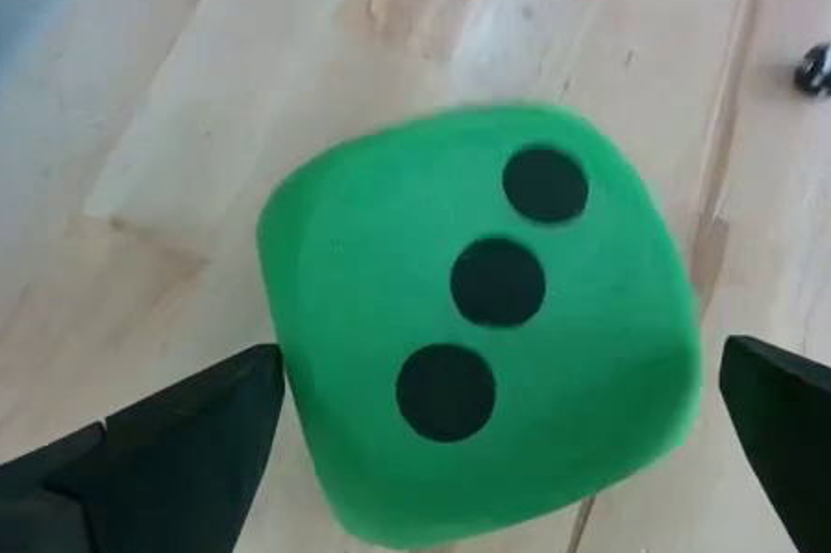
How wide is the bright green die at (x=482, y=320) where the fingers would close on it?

7.5 cm.

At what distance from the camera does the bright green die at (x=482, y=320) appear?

10.8 cm.

